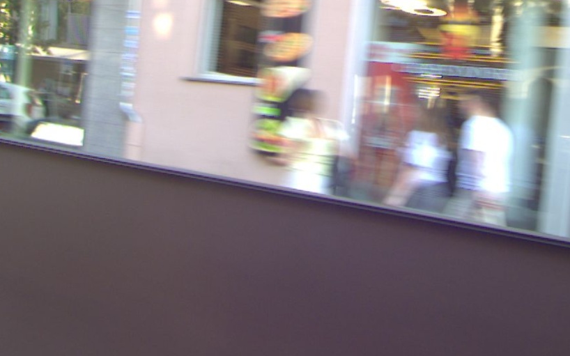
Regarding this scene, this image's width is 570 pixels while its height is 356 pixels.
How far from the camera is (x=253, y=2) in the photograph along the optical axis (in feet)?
31.0

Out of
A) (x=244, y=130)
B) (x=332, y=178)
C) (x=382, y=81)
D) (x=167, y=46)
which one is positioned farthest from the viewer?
(x=167, y=46)

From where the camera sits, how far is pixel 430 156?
537cm

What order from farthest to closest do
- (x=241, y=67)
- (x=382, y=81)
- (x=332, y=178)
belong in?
(x=241, y=67), (x=382, y=81), (x=332, y=178)

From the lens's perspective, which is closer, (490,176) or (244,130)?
(490,176)

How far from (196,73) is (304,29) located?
1.90 meters

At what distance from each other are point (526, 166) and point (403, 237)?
1885mm

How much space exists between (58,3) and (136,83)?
5309mm

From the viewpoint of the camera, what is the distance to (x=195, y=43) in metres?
8.74

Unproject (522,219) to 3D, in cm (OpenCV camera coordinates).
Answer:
(224, 37, 633)

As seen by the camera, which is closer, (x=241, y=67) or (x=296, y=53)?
(x=296, y=53)

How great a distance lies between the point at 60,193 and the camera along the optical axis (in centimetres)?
327

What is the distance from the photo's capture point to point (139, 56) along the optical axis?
29.9 feet

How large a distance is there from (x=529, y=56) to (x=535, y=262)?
1868mm

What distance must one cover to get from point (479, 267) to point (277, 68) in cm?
321

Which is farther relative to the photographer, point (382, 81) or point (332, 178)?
point (382, 81)

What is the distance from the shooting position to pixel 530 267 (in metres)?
6.22

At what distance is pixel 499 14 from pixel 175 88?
547 centimetres

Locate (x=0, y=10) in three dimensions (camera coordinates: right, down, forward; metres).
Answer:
(-13.49, -7.71, 33.43)

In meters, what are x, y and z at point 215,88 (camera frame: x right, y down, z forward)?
(-0.83, -1.04, 8.37)

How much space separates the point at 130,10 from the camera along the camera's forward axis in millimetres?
9013

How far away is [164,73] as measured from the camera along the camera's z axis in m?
8.87

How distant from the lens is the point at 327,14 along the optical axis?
24.4ft
